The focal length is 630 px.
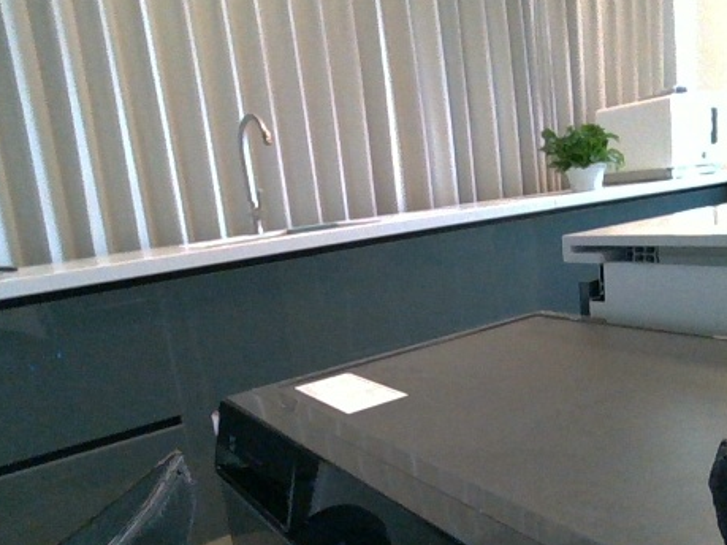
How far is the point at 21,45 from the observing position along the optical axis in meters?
1.88

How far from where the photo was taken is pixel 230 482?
68.8 cm

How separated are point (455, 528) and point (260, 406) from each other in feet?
1.11

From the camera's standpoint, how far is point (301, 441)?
550 millimetres

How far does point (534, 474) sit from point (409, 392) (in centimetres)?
24.4

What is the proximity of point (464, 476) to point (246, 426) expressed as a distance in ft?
0.89

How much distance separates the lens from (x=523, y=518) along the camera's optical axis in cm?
37.4

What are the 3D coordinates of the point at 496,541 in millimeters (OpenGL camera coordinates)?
(77, -156, -353)

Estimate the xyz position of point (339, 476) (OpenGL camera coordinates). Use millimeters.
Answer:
(-18, -159, -482)

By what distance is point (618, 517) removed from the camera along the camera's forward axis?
1.195 feet

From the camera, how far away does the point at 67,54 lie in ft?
6.36

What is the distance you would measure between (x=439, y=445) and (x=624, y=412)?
170mm

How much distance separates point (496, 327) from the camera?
0.92m

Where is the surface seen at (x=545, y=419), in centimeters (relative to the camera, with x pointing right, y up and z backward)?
(16.2, -13.0, -54.5)

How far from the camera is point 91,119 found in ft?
6.50

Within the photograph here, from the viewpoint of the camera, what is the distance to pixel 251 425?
0.63 m
